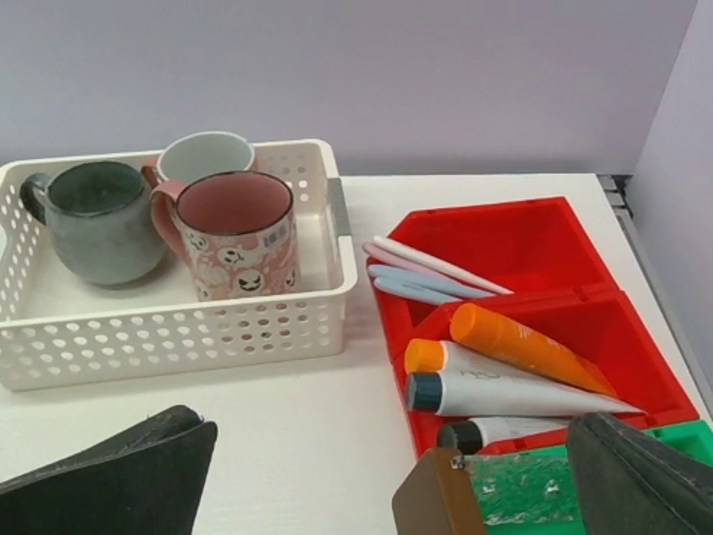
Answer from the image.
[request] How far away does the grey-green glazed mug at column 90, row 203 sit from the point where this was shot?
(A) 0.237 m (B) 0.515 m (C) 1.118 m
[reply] B
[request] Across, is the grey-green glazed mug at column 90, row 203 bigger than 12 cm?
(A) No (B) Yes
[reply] A
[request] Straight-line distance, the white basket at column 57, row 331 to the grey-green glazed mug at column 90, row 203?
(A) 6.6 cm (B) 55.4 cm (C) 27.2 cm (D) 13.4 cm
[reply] D
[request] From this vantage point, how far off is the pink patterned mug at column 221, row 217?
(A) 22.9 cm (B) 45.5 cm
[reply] B
